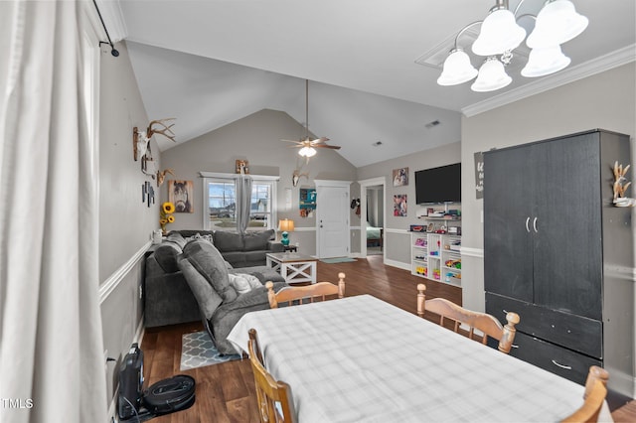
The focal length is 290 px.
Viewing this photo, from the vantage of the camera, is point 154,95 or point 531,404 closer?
point 531,404

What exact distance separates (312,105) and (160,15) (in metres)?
4.99

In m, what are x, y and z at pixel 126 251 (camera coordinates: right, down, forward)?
(-1.48, 0.31, 2.28)

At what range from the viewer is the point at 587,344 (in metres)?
1.98

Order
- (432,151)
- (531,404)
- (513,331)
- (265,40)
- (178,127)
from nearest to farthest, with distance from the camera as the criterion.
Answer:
1. (531,404)
2. (513,331)
3. (265,40)
4. (178,127)
5. (432,151)

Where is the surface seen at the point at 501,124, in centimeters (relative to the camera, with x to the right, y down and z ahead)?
(187, -88, 298)

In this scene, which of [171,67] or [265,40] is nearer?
[265,40]

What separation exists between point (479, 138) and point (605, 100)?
103 cm

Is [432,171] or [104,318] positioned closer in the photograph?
[104,318]

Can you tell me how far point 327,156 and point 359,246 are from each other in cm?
268

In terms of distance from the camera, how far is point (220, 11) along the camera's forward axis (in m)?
1.74

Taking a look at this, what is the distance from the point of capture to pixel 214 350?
274 cm

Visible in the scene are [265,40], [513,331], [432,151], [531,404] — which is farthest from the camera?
[432,151]

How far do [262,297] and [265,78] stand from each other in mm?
3639

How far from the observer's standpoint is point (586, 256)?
2016 mm

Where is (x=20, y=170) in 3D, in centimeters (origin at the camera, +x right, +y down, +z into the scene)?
(-66, -9, 65)

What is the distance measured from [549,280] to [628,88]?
153cm

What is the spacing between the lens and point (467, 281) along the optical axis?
330 centimetres

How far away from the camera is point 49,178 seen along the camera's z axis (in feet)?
2.34

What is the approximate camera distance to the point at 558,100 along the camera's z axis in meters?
2.56

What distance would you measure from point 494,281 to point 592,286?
2.31 ft

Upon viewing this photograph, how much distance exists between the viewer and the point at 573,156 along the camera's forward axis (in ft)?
6.79

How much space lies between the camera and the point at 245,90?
4.83m
